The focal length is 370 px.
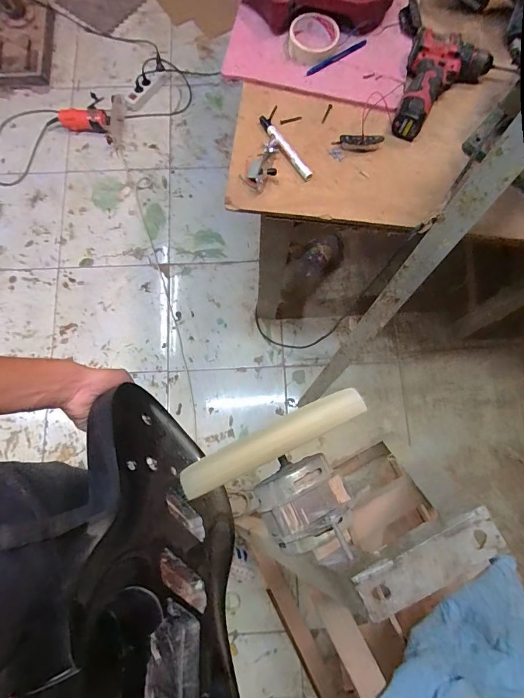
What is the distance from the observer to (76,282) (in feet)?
4.432

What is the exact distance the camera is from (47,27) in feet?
4.855

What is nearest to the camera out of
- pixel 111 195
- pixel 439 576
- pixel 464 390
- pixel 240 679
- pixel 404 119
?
pixel 439 576

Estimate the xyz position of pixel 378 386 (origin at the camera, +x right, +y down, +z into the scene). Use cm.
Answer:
(38.8, 12.7, 124.2)

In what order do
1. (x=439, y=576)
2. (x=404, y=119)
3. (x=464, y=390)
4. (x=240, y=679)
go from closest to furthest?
(x=439, y=576) < (x=404, y=119) < (x=240, y=679) < (x=464, y=390)

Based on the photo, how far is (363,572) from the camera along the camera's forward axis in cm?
36.8

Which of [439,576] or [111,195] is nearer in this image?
[439,576]

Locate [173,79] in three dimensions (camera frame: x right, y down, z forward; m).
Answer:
(-0.355, -1.075, 1.511)

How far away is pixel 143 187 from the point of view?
1.426m

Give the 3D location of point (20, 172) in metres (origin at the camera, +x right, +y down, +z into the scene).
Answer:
(-0.917, -0.669, 1.441)

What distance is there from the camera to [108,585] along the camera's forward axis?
345 mm

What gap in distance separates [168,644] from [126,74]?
189.3cm

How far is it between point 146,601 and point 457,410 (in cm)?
118.3

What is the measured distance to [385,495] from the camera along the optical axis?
618 millimetres

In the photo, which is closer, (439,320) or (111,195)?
(439,320)

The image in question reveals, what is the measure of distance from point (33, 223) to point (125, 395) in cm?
118.7

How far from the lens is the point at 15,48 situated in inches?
59.67

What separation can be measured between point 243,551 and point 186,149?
1447 millimetres

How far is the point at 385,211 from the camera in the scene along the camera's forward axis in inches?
24.44

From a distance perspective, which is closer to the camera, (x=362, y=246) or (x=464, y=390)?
(x=464, y=390)

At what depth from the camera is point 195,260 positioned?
1.368 metres

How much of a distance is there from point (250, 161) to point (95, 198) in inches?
39.31

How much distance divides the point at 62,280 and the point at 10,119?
717 millimetres
